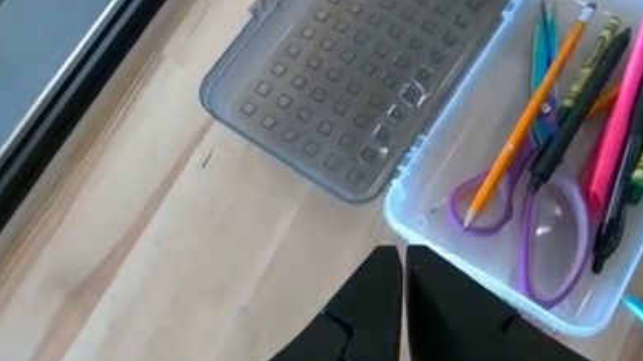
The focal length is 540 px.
**Using depth, how far is point <613, 118> from point <458, 9> (centimeters)? Roughly is fine. Answer in JSON.**
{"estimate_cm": 13}

**Given 10 cm, is point <613, 118> nearer the camera than that? Answer in JSON.**
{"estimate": false}

**Quick one: depth of point <507, 125> (centimeters)? Roughly is fine. Answer in JSON.**
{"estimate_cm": 34}

